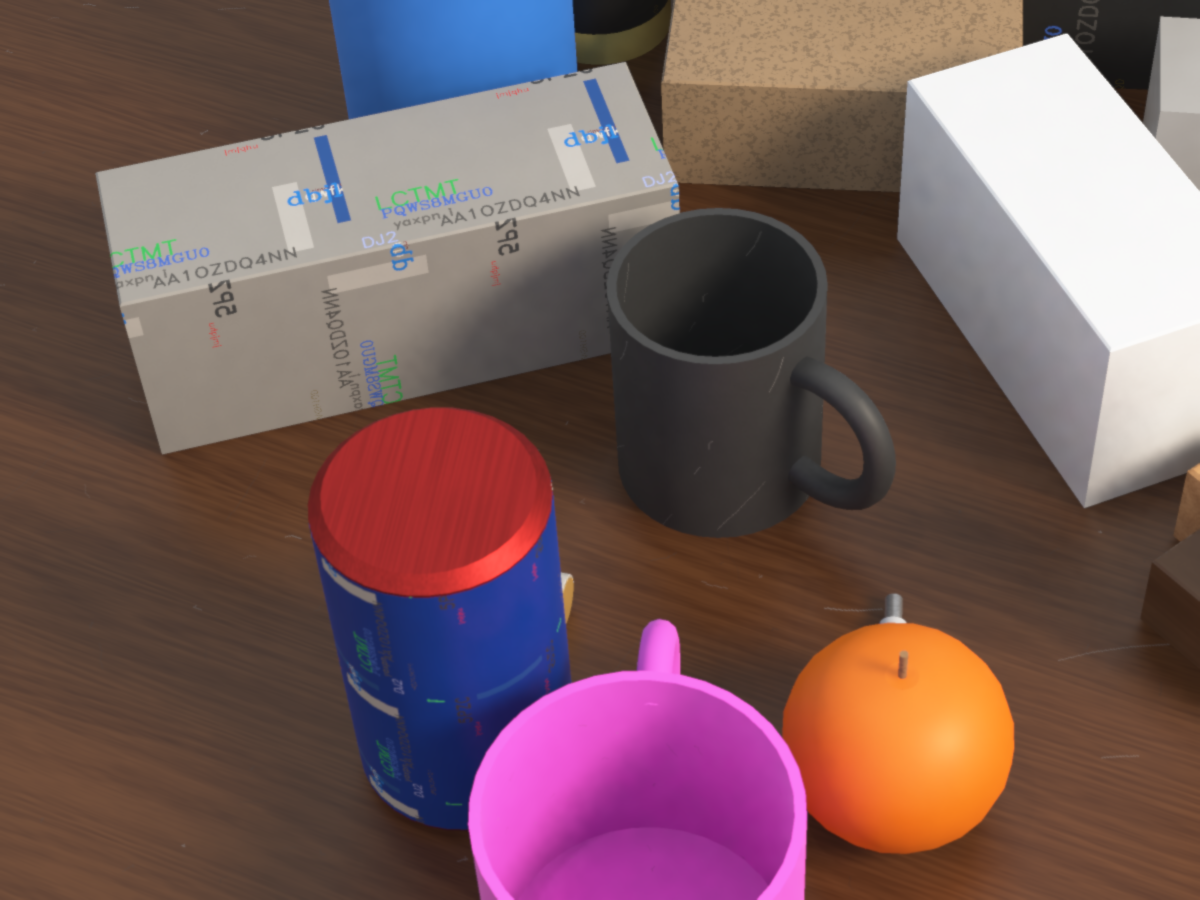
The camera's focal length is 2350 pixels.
**Given the surface at (295, 519) and the mug near (639, 793), return the one farther from the camera.**
surface at (295, 519)

**Could you check if the box near (380, 253) is closer to the camera than 200cm? Return a boolean.**
True

**What's the depth of the surface at (397, 141) in this frame (centimetres)? Round it. Digits only.**
79

**Straight-line distance, the box near (380, 253) to the surface at (304, 802) (centimetres)? Round it. Digits only.**
18

**How far is the surface at (863, 0) from where the picture was taken (centimetres)? Round it. Digits only.**
87

**Tell me how far into the scene the surface at (1118, 329) sits, measured from the camera. I need it in centimetres. Round it. Digits only.**
72

